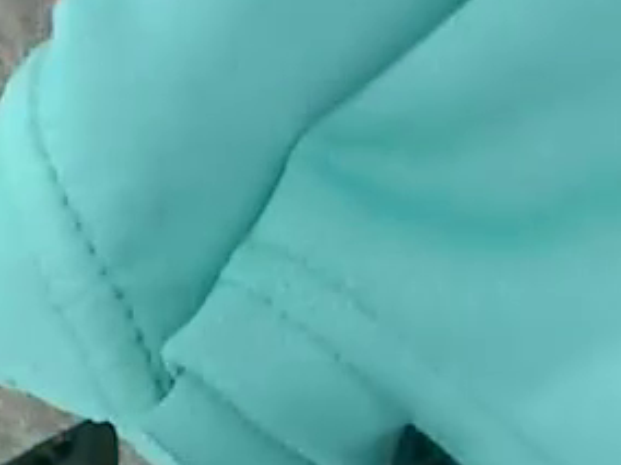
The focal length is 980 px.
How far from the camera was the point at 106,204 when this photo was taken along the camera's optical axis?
12.6cm

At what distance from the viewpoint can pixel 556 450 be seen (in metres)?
0.146

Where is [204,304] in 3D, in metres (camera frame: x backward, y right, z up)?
(-0.138, -0.015, -0.010)

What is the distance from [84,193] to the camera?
0.125m

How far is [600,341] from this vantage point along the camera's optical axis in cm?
14.5

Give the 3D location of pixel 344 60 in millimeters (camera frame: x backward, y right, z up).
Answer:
(-132, 4, 22)

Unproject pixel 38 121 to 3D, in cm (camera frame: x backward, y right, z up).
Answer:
(-12.4, -3.5, 1.4)

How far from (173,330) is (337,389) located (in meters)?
0.025

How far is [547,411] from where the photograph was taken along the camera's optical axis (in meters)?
0.146

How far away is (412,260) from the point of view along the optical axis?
0.462 ft

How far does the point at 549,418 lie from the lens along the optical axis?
0.479ft

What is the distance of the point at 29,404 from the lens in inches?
8.76

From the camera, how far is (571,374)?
14.6 centimetres

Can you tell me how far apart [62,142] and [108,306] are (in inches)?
0.90
